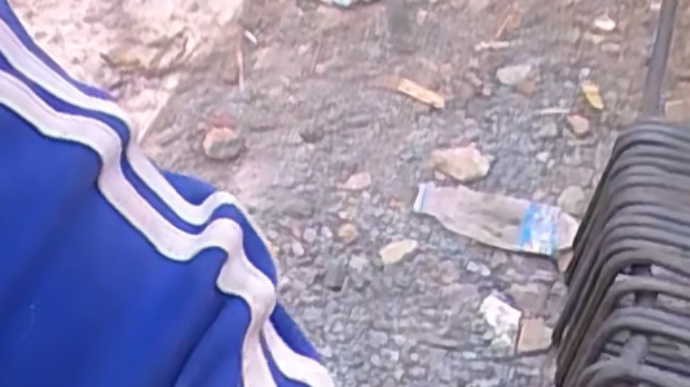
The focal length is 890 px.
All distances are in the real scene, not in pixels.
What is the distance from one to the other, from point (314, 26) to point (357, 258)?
11.62 inches

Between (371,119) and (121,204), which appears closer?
(121,204)

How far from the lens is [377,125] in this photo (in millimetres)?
816

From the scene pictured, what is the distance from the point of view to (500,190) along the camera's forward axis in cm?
79.4

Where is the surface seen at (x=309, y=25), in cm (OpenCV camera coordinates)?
(-3.7, -17.4, 91.5)

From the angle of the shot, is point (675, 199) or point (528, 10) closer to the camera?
point (675, 199)

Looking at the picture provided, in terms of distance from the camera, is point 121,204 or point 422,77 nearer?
point 121,204

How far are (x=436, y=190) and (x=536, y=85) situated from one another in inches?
7.16

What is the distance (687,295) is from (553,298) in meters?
0.29

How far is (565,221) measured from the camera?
77.6 cm

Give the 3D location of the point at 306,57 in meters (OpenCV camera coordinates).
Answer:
(-0.038, -0.134, 0.872)

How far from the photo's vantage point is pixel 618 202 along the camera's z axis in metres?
0.50

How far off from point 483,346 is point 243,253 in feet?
1.60

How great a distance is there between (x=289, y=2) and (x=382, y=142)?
0.21 m

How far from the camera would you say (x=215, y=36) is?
0.89 metres

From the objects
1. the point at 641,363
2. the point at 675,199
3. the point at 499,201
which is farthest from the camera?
the point at 499,201

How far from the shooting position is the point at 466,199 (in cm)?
76.9

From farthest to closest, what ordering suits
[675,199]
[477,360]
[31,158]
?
[477,360] > [675,199] > [31,158]

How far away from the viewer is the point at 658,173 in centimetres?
49.4

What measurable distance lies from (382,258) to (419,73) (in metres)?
0.22

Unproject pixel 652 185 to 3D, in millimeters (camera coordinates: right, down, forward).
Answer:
(167, -4, 490)

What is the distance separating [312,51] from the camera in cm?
88.3

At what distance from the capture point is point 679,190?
0.49 metres
